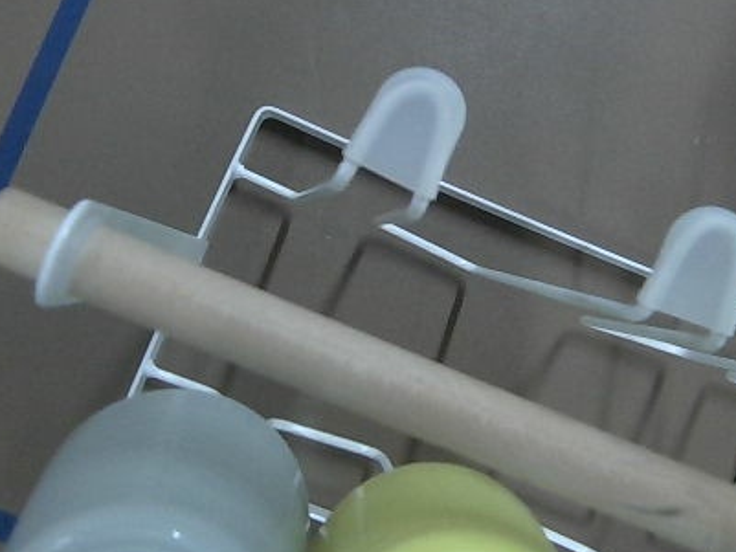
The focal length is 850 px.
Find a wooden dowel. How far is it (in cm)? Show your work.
Position in the image: (127, 277)
Opposite edges: (525, 480), (553, 411)
Size in the image = sqrt((553 - 525)^2 + (480 - 411)^2) = 74 px
True size ≈ 1.3 cm
Distance = focal length * true size / size in the image = 850 * 1.3 / 74 = 14.9 cm
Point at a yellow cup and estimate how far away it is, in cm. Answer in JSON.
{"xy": [430, 551], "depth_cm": 16.6}
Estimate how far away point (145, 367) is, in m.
0.304
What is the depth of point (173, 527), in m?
0.162
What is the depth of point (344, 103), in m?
0.331
